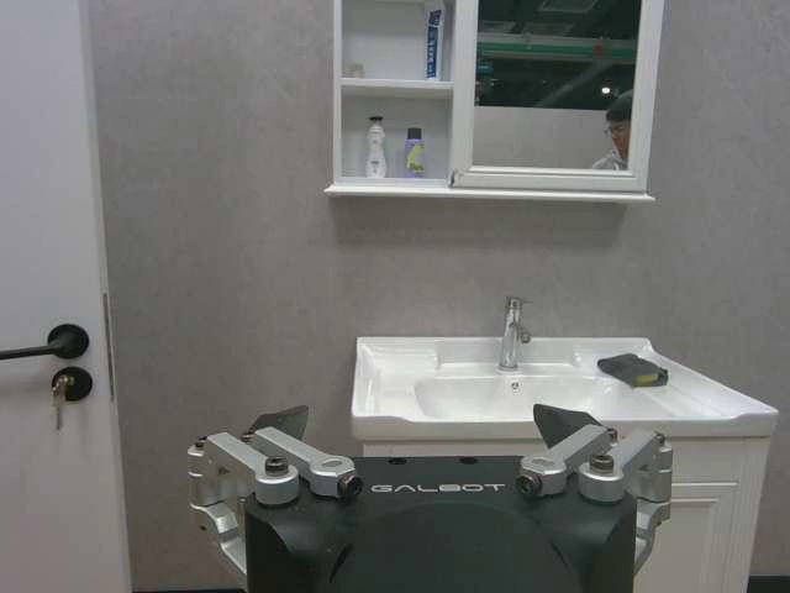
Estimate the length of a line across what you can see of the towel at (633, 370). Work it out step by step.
Actual size ≈ 14.5 cm
Edge pixels: (605, 357), (665, 385)
Size in pixels = √((665 - 605)² + (385 - 357)²) = 66 px
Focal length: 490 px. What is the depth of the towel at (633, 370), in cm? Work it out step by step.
Depth = focal length × actual size / size in pixels = 490 × 14.5 / 66 = 107.7 cm
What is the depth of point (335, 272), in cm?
117.1
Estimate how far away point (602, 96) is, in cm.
111.0
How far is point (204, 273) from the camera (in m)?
1.15
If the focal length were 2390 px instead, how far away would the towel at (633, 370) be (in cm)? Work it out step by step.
Depth = focal length × actual size / size in pixels = 2390 × 14.5 / 66 = 525.1 cm
